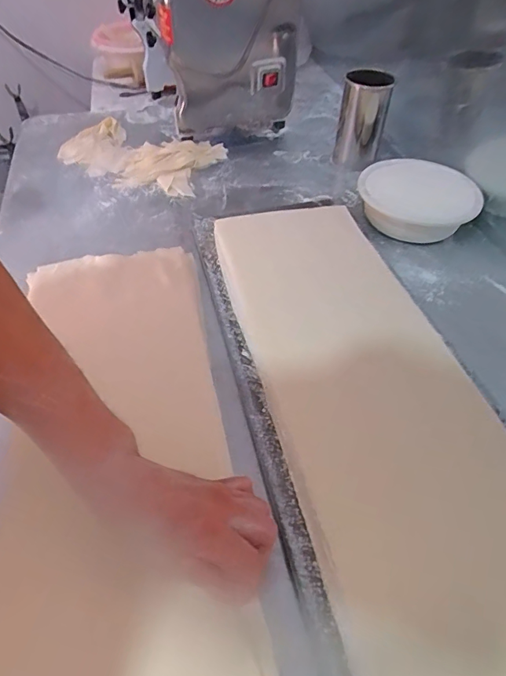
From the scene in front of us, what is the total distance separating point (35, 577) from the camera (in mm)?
376

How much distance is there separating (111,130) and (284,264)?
0.590 m

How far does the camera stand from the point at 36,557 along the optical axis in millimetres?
385

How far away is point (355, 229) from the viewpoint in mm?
679

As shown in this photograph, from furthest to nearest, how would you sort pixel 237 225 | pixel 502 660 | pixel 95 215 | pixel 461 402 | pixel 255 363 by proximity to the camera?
1. pixel 95 215
2. pixel 237 225
3. pixel 255 363
4. pixel 461 402
5. pixel 502 660

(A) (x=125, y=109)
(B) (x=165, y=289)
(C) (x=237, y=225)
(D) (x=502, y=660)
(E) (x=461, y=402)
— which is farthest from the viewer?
(A) (x=125, y=109)

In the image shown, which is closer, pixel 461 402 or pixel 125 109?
pixel 461 402

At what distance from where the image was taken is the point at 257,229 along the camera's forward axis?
27.05 inches

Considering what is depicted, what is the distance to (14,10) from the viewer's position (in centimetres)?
110.9

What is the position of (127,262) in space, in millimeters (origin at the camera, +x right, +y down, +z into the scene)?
(-189, -114, 641)

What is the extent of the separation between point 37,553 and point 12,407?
0.156 meters

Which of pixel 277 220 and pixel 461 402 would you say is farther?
pixel 277 220

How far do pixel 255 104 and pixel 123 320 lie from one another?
648 millimetres

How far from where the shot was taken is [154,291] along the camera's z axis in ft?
1.967

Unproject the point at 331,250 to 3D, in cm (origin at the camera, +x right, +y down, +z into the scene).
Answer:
(12.0, -13.4, 65.1)

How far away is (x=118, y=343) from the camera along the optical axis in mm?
543

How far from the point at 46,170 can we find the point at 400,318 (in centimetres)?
74.5

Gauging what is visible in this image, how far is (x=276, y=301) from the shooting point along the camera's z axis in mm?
594

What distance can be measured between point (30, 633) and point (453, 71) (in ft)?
3.449

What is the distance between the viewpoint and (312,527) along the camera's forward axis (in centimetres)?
38.1

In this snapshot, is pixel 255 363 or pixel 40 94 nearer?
pixel 255 363

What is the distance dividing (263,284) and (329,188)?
0.335m

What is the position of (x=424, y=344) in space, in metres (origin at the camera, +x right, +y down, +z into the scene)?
(0.203, 0.007, 0.506)
